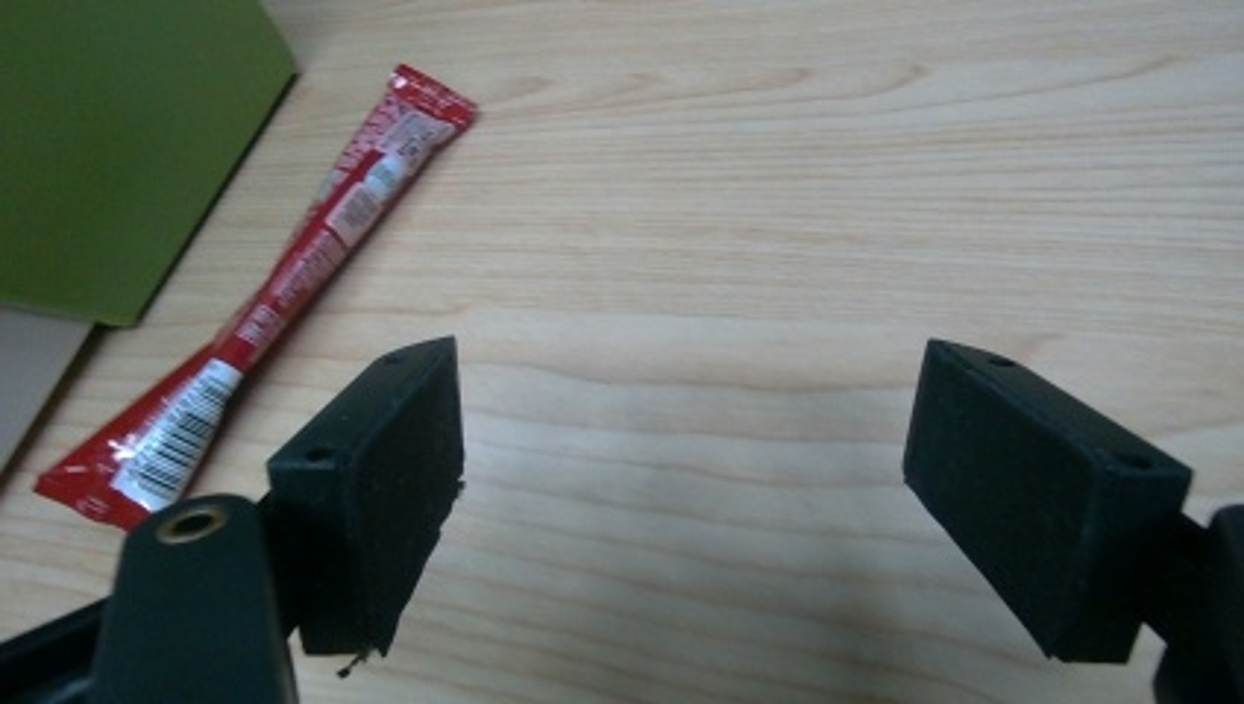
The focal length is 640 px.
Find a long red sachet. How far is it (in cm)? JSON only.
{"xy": [121, 476], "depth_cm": 13.4}
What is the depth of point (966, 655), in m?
0.11
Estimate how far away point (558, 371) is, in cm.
14.9
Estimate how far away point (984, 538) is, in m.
0.08
